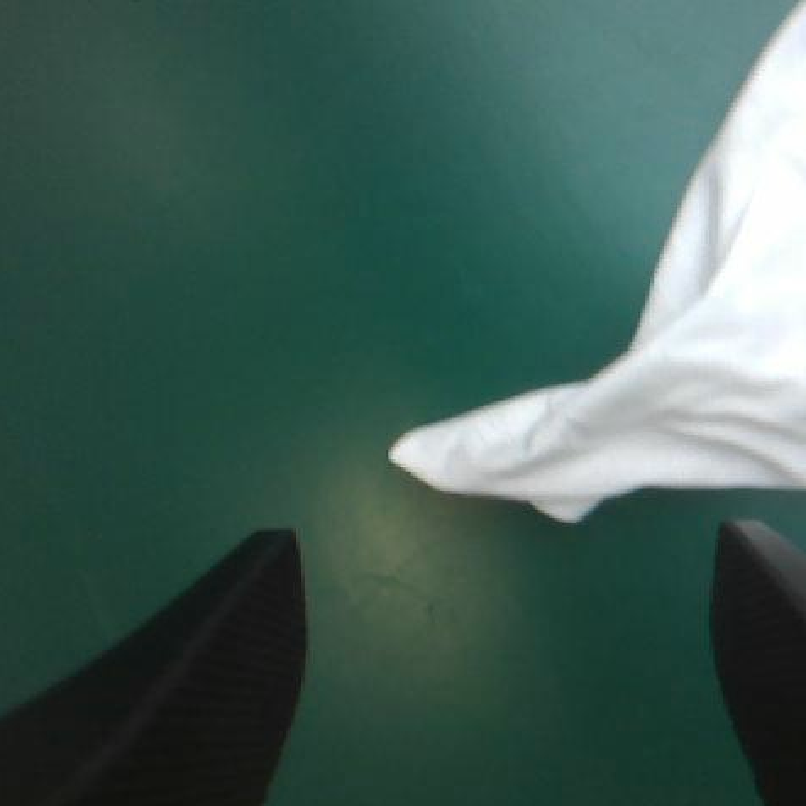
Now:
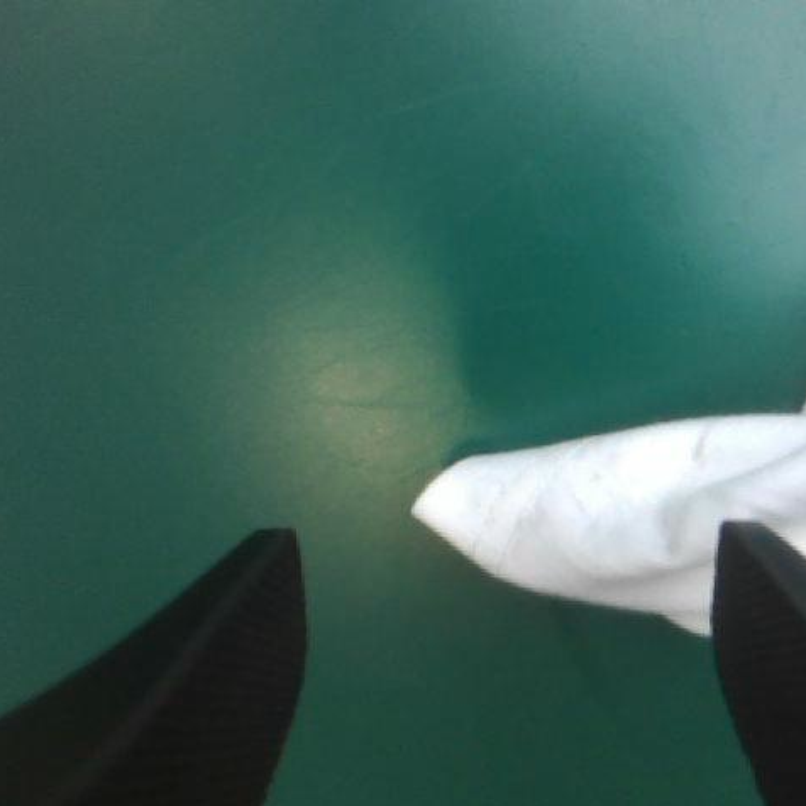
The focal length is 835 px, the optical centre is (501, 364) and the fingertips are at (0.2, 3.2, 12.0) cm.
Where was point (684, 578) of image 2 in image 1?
[538, 471]
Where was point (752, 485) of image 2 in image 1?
[564, 407]
